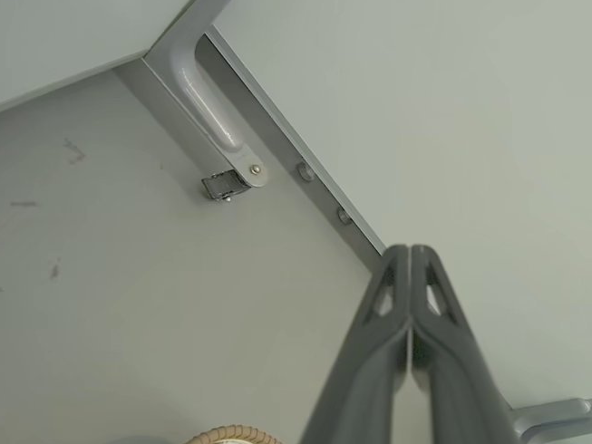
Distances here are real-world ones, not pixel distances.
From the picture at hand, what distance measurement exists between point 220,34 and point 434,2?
306 millimetres

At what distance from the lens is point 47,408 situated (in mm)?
441

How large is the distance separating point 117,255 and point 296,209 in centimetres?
29.5

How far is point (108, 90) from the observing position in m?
0.61

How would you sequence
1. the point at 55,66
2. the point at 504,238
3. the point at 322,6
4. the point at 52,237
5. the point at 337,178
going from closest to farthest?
the point at 55,66
the point at 52,237
the point at 322,6
the point at 504,238
the point at 337,178

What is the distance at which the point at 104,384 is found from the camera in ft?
1.57

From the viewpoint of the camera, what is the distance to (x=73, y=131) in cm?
56.2

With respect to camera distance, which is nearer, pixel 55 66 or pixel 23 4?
pixel 23 4

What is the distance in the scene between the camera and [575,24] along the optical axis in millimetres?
445

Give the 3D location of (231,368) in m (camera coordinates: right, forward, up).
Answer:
(-0.077, 0.571, -0.181)

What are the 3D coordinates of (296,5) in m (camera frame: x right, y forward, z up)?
(0.003, 0.586, 0.278)

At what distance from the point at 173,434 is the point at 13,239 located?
9.87 inches

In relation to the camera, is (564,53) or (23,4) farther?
(564,53)

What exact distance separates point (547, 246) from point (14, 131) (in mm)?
681

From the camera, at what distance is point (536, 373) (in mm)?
764

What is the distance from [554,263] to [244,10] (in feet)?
1.90

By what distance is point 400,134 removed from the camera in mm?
620

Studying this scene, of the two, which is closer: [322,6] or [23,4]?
[23,4]

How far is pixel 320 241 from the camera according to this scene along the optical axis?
76.3 cm

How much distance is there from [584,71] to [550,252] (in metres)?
0.28

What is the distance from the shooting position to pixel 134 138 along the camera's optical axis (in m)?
0.61

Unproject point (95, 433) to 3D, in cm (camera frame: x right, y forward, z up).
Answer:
(-18.7, 45.6, -20.1)

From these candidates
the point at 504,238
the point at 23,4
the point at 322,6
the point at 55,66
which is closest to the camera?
the point at 23,4
